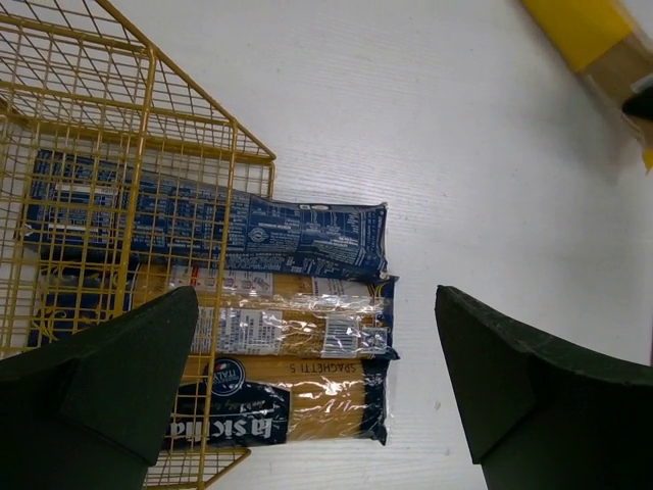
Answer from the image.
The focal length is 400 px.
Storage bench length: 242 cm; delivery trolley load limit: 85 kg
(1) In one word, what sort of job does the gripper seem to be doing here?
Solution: Sorting
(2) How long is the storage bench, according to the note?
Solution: 242 cm
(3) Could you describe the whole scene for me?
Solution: Three long packs in dark blue and golden packaging lie side by side on a pale surface, partly covered by a yellow wire rack or basket on the left. Two dark gripper fingers reach in from the bottom corners. Part of another yellow and brown item shows at the top right.
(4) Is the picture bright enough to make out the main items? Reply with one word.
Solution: Yes
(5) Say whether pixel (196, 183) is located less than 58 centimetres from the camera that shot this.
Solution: Yes
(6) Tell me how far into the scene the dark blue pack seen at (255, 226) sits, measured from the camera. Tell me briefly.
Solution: It's about 29.1 centimetres away.
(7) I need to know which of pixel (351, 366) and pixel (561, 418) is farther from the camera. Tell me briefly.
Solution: Pixel (351, 366) is deeper.
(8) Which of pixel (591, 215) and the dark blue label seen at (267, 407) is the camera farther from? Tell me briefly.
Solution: That would be pixel (591, 215).
